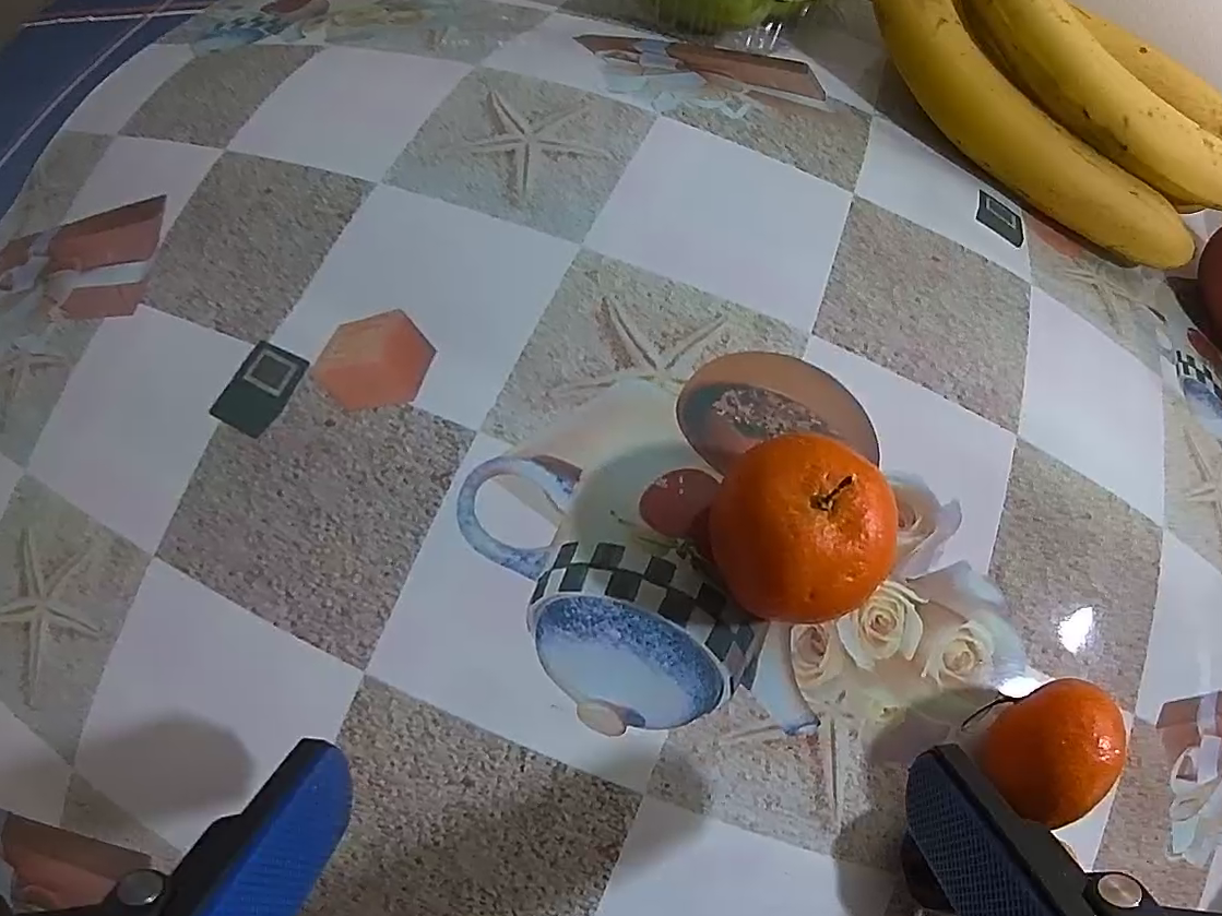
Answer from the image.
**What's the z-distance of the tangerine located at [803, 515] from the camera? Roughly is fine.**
12 cm

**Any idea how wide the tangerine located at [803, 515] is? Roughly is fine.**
4 cm

